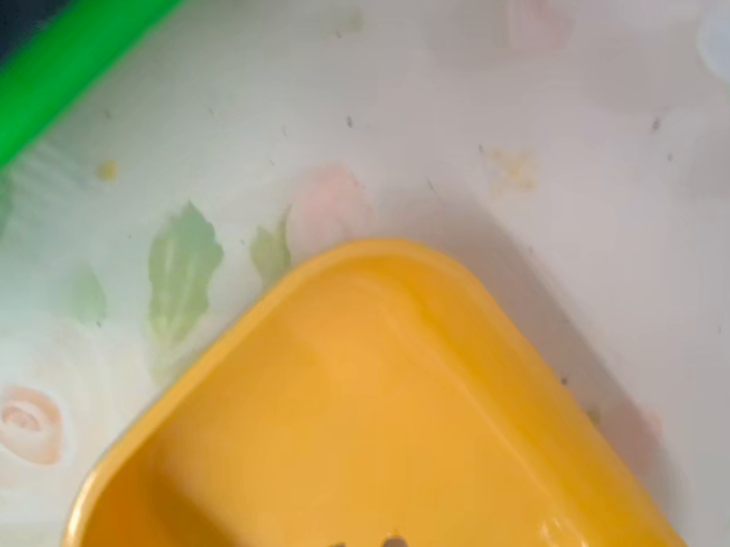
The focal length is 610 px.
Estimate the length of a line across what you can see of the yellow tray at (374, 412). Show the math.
Physical size ≈ 20.2 cm
Edge pixels: (83, 489), (652, 502)
Size in pixels = √((652 − 83)² + (502 − 489)²) = 569 px
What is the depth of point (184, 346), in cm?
25.0
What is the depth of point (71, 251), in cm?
23.8
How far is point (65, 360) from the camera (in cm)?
23.9
